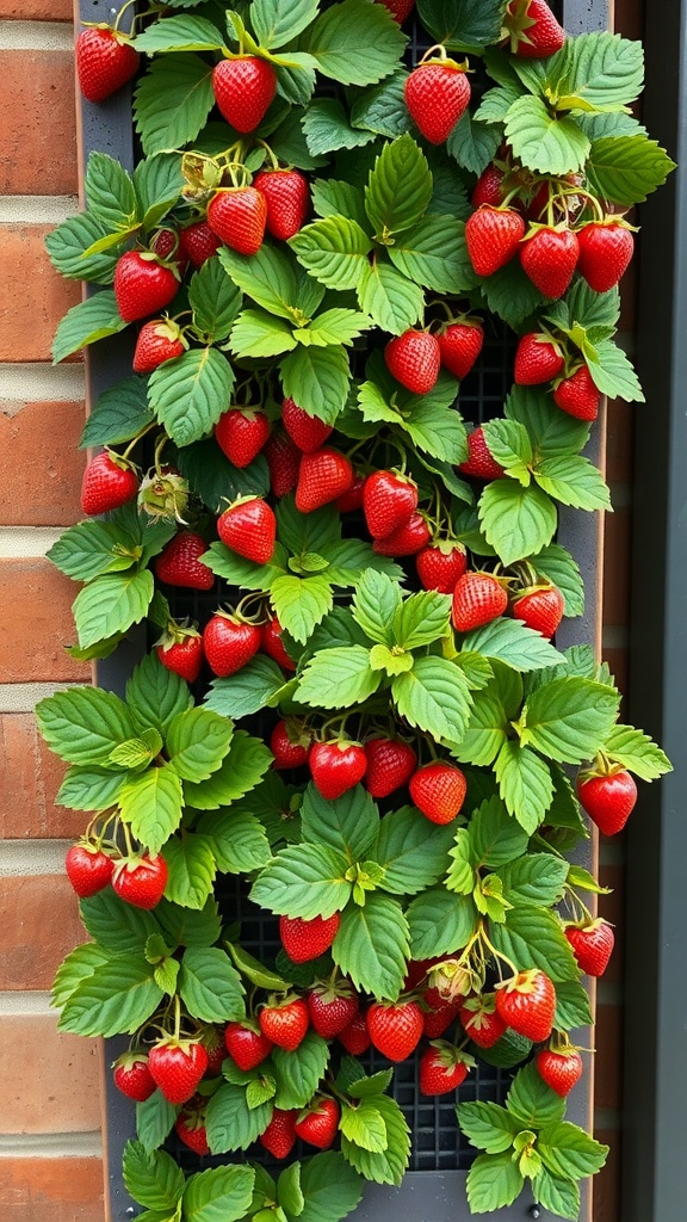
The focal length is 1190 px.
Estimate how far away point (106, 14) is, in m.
0.571
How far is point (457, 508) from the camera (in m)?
0.597
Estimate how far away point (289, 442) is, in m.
0.583
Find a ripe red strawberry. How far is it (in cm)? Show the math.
Location: (437, 98)
Opposite edges: (433, 143), (440, 60)
Size in the image = sqrt((440 - 433)**2 + (143 - 60)**2) = 83 px
Real size ~ 3.8 cm
Distance = focal length * real size / size in the image = 1190 * 3.8 / 83 = 54.5 cm
